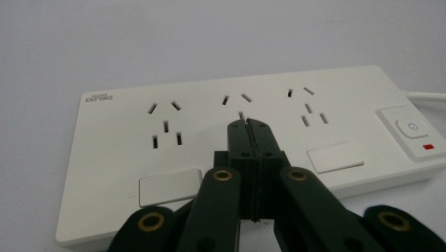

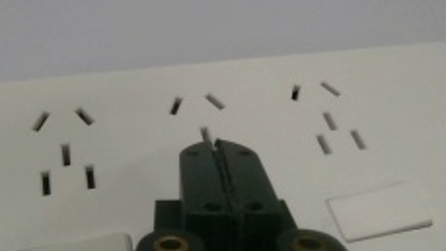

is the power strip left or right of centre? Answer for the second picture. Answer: Right
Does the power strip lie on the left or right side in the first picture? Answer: Right
